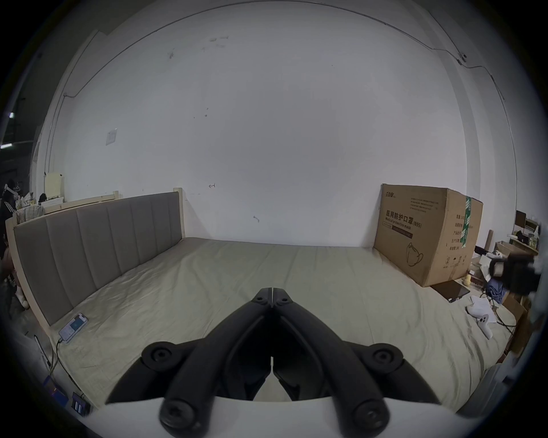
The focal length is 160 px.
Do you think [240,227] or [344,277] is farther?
[240,227]

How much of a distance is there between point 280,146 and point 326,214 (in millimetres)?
563

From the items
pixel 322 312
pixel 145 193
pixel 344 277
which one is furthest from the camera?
pixel 145 193

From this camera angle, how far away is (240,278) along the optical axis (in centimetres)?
67.3

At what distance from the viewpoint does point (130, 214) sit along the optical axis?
60.3 cm

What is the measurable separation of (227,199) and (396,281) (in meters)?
1.149

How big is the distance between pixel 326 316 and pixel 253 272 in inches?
15.38

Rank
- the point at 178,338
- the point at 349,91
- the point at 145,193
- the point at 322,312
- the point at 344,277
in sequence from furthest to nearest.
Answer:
the point at 145,193 > the point at 349,91 > the point at 344,277 > the point at 322,312 > the point at 178,338

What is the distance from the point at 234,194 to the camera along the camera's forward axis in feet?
3.615

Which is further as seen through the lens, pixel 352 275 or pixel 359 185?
pixel 359 185

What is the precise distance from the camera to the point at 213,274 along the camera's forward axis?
678 mm

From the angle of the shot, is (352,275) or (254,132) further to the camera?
(254,132)

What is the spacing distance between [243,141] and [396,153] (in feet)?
3.829

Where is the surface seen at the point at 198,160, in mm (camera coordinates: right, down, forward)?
(-557, -435, 1056)

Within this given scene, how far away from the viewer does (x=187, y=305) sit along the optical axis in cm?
45.8

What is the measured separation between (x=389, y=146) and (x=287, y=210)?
3.117 ft

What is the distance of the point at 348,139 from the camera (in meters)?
0.983

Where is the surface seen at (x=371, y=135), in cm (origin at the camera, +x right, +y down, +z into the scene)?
(72.2, -62.7, 95.9)

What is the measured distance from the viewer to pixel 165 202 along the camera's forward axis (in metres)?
0.896

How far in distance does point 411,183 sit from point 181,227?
188.4cm

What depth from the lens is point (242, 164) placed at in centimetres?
105.6

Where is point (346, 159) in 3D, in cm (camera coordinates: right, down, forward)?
(50.2, -42.4, 101.6)

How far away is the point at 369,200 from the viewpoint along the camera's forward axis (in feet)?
3.503
